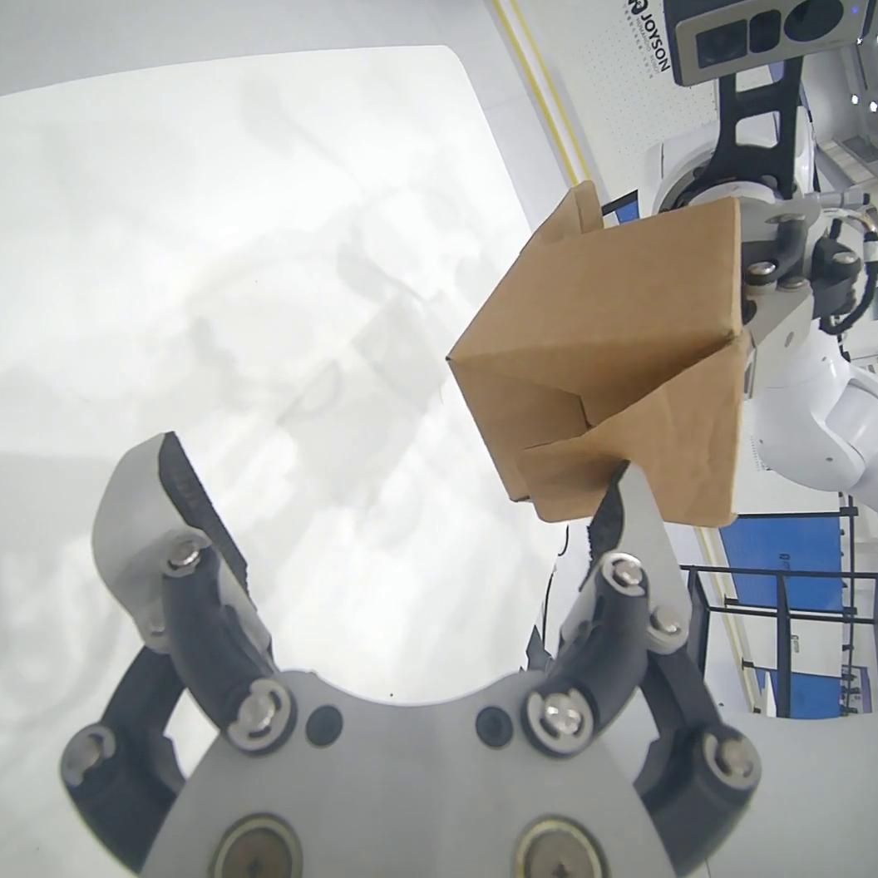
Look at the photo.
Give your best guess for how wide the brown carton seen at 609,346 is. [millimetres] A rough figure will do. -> Approx. 78 mm
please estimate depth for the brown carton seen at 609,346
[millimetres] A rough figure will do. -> Approx. 101 mm
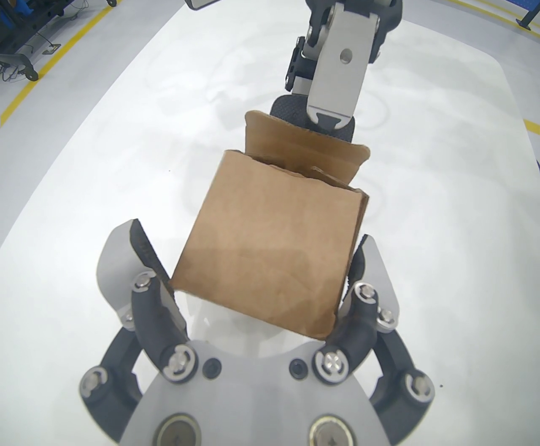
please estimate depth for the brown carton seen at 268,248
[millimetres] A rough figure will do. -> Approx. 101 mm
